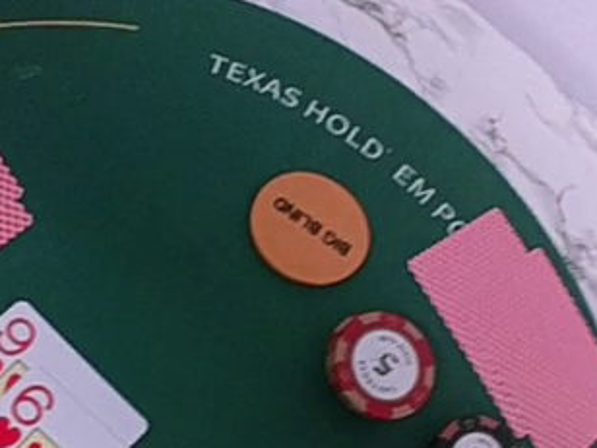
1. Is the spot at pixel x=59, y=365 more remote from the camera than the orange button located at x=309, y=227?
No.
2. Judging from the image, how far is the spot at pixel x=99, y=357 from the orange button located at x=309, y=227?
That's roughly 9.6 centimeters.
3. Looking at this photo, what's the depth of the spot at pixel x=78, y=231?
About 23.5 centimeters from the camera.
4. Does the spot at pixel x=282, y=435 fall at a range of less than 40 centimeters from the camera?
Yes.
